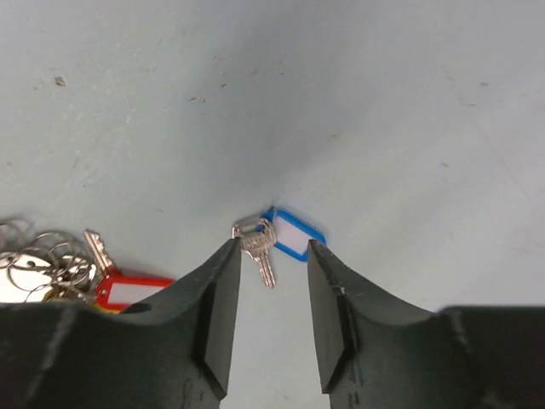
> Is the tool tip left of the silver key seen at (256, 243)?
No
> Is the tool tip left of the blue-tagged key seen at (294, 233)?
Yes
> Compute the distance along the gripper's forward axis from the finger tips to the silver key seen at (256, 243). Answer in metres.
0.030
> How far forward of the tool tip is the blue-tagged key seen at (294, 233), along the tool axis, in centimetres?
3.6
